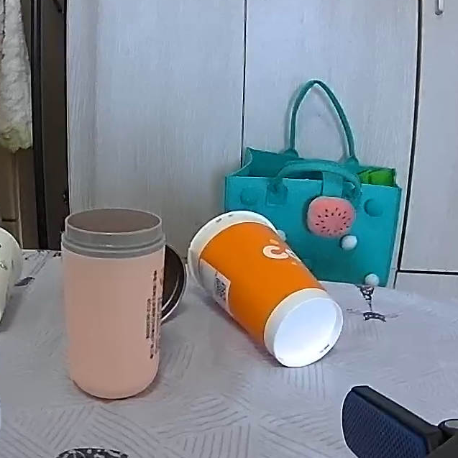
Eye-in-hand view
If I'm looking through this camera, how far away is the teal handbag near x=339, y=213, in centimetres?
Its depth is about 83 cm.
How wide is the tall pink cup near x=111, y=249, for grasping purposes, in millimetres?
Approximately 57 mm.
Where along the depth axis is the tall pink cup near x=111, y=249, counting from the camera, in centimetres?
It's roughly 29 cm from the lens.
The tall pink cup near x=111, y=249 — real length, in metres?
Roughly 0.12 m at its longest.
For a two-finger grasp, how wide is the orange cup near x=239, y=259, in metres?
0.07 m, roughly.
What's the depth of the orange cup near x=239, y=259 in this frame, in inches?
Approximately 17 in.
